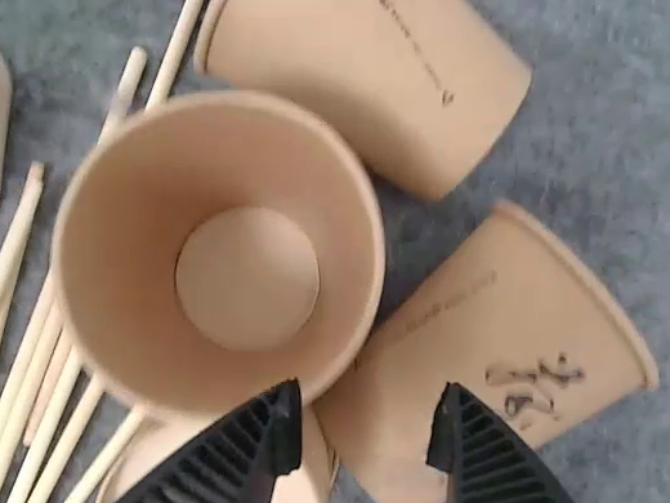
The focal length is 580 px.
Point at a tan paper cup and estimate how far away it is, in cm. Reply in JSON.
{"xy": [514, 321], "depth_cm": 15.9}
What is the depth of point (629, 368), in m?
0.161
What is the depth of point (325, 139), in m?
0.136
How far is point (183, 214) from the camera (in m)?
0.198
